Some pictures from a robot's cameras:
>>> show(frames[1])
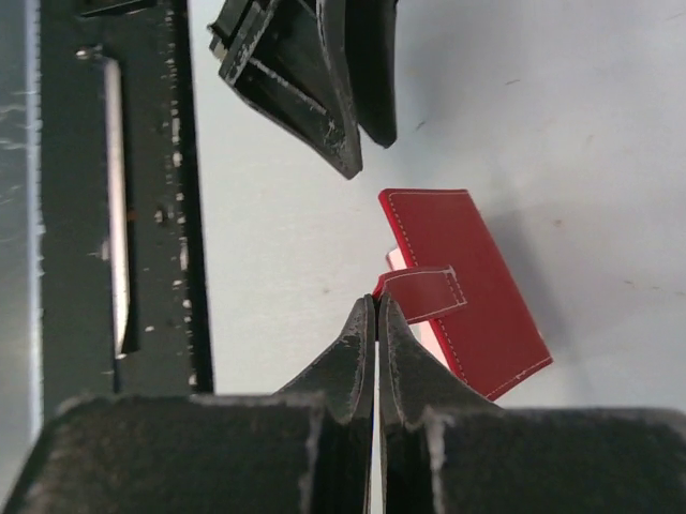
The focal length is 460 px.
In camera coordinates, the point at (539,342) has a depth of 23 cm.
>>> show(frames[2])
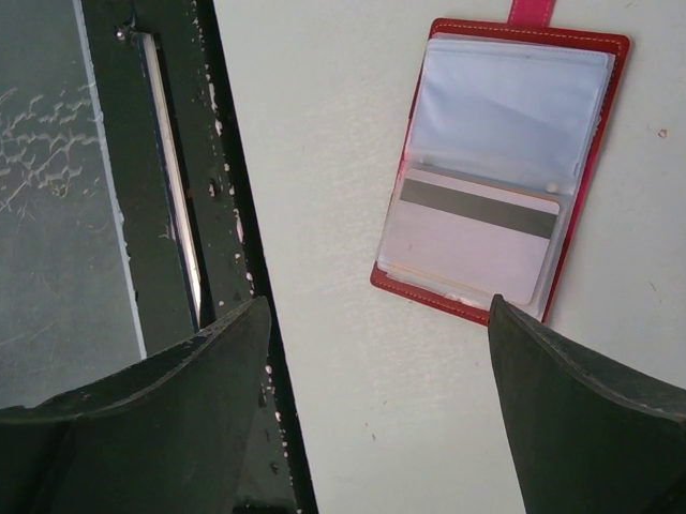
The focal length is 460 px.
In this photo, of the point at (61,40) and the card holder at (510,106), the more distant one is the point at (61,40).
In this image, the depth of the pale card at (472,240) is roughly 24 cm.
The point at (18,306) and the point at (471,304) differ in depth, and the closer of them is the point at (471,304).
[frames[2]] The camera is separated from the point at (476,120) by 24 cm.
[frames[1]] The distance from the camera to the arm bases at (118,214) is 36 cm.
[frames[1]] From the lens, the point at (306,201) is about 34 cm away.
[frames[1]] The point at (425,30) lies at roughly 33 cm from the camera.
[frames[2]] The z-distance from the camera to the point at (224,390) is 11 cm.
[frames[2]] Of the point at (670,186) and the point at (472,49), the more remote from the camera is the point at (472,49).
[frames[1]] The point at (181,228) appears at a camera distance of 35 cm.
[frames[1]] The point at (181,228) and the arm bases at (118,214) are 5 cm apart.
